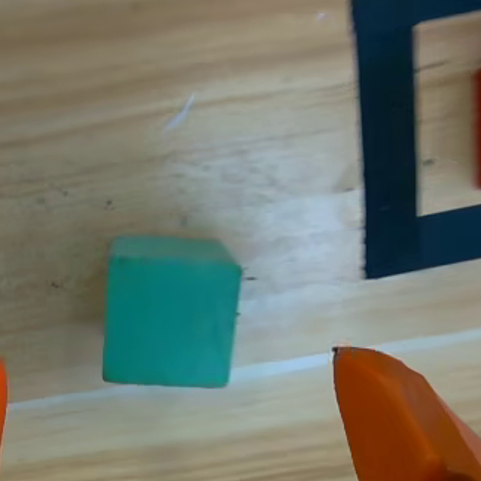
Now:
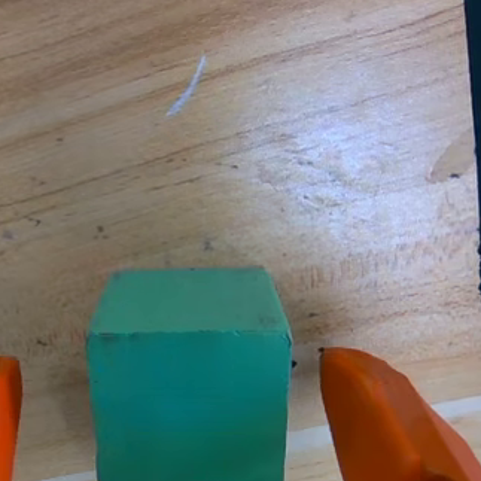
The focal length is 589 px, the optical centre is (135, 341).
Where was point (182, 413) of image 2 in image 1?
[168, 320]
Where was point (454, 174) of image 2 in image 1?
[349, 189]
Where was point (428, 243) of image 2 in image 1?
[329, 234]
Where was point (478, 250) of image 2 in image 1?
[364, 242]
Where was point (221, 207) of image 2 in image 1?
[195, 196]
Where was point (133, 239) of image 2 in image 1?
[132, 212]
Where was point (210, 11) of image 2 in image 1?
[200, 64]
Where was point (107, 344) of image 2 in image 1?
[124, 268]
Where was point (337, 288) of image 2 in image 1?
[269, 260]
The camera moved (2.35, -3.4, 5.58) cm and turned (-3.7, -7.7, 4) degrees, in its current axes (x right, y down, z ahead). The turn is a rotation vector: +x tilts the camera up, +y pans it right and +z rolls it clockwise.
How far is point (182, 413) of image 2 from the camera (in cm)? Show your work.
Same point in image 1: (168, 320)
Lens distortion: small
Without the rotation = (168, 320) rotated by (3.7, 7.7, -4) degrees = (246, 276)
Shift in y = 276 − 413 = -137 px
Pixels from centre = 276 − 341 = -65 px
Depth = (focal length × move down − pixels from centre × move ahead) / shift = (589 × (-3.4) − (-65) × 5.58) / (-137) = (-2002.6 − (-362.7)) / (-137) = -1639.9 / (-137) = 12.0 cm
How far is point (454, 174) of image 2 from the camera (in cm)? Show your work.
Same point in image 1: (349, 189)
Lens distortion: small
Without the rotation = (349, 189) rotated by (3.7, 7.7, -4) degrees = (436, 118)
Shift in y = 118 − 174 = -56 px
Pixels from centre = 118 − 341 = -223 px
Depth = (focal length × move down − pixels from centre × move ahead) / shift = (589 × (-3.4) − (-223) × 5.58) / (-56) = (-2002.6 − (-1244.34)) / (-56) = -758.26 / (-56) = 13.5 cm
